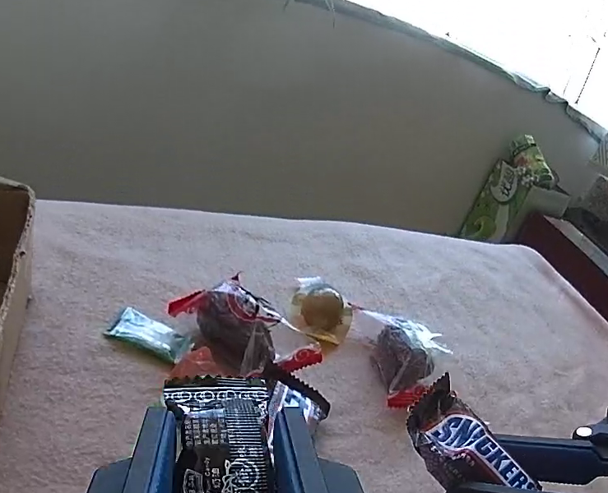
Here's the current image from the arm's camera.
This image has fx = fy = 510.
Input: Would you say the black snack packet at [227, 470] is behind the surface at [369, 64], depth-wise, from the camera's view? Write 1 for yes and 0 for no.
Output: 0
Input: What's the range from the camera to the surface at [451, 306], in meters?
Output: 0.401 m
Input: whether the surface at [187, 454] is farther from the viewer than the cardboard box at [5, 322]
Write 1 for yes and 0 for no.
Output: 0
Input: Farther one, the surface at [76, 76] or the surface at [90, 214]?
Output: The surface at [76, 76]
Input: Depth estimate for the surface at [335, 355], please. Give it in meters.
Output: 0.302 m
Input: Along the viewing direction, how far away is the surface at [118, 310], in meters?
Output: 0.266 m
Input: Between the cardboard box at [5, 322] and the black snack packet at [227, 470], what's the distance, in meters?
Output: 0.104 m
